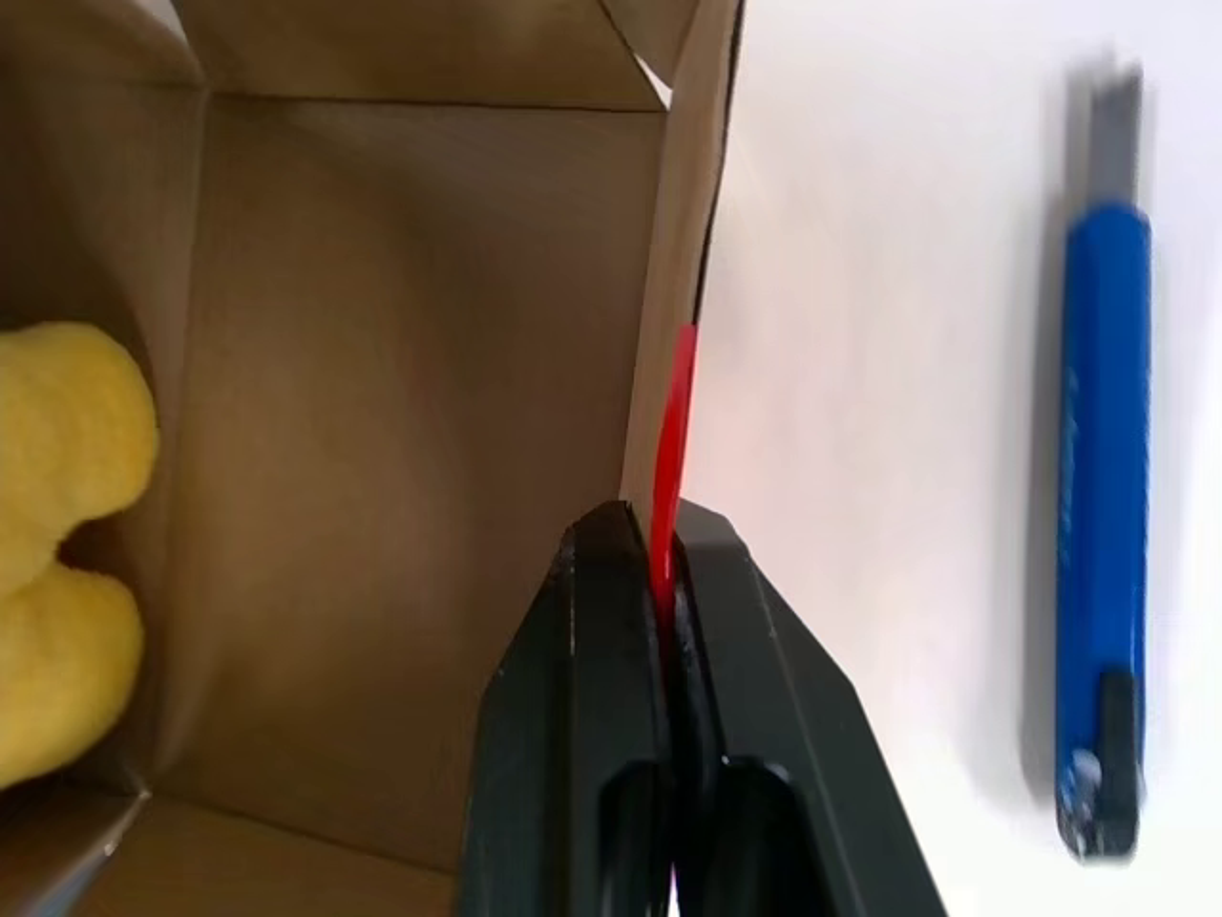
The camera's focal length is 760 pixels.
longest extent of the blue cutter:
15 cm.
